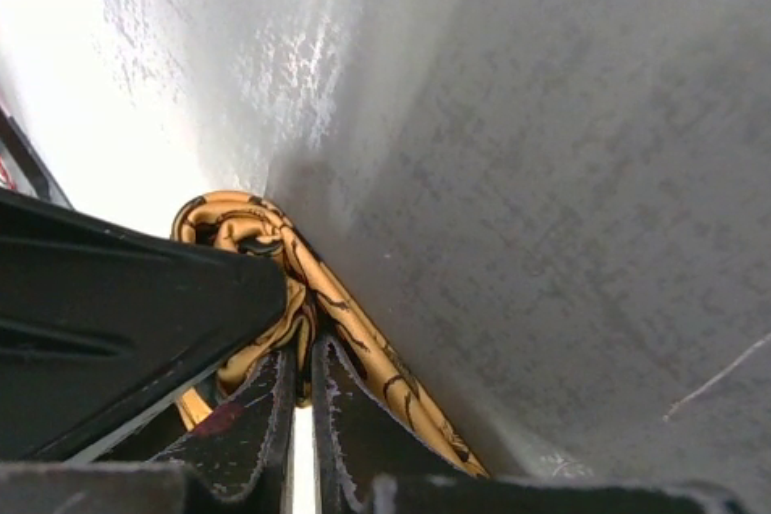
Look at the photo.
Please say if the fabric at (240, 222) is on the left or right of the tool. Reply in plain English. The lateral correction needed for the fabric is to the left.
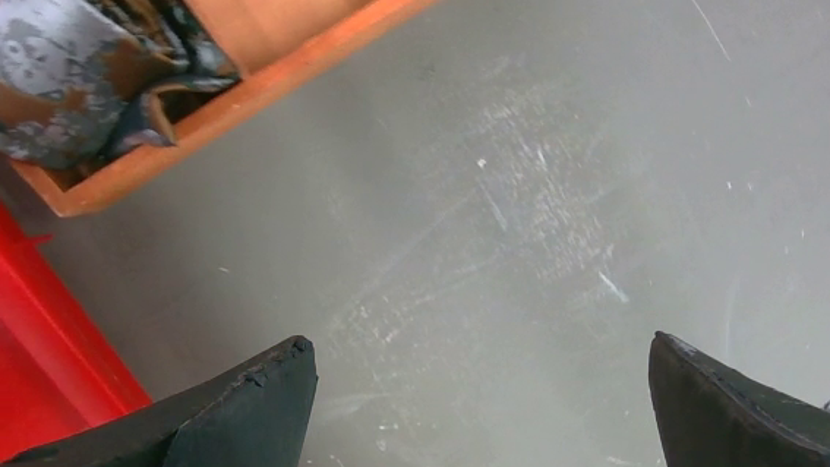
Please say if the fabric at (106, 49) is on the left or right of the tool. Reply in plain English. The lateral correction needed for the fabric is to the left.
